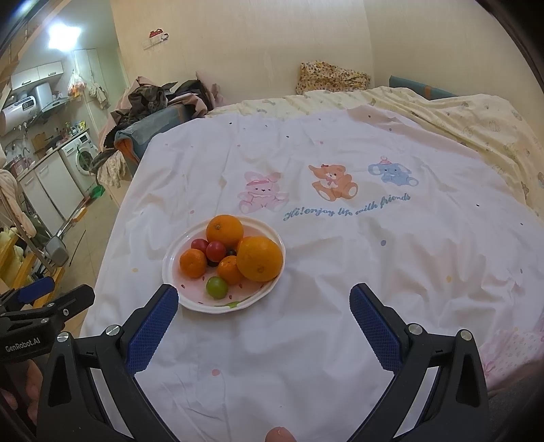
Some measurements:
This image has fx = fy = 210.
Roughly how far is the surface at (114, 104) from the surface at (303, 71) in the actual scene? 278.8 cm.
What depth would a depth sensor at the camera report for the white plate located at (173, 262)? 32.5 cm.
Find any sheet and give the pixel. (340, 238)
Give the depth of the surface at (341, 235) relative to the camera. 32.3 cm.
